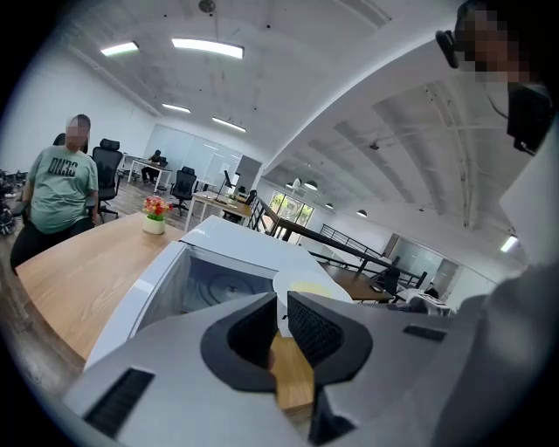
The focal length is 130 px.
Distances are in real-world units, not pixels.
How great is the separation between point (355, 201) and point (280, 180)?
3.626 m

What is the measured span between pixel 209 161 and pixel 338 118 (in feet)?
16.072

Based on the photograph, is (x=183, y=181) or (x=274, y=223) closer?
(x=274, y=223)

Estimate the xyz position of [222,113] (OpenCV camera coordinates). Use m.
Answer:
(-1.947, -3.726, 3.343)

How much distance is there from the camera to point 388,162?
277.8 cm

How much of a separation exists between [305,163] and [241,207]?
3.967 meters

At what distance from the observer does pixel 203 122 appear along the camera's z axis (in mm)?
3750

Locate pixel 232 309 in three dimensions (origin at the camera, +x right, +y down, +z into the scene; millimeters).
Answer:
(-31, 53, 73)

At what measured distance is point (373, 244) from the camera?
5061mm

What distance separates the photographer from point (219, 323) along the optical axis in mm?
56

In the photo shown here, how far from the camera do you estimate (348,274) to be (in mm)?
1456

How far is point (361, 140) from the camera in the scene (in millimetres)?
2666

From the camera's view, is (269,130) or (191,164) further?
(191,164)

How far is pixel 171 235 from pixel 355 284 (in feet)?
5.447

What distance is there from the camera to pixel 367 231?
208.16 inches

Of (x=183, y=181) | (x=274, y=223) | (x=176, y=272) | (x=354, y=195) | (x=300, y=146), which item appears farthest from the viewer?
(x=354, y=195)

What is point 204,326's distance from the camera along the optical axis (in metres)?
0.052

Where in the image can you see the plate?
[307, 288]
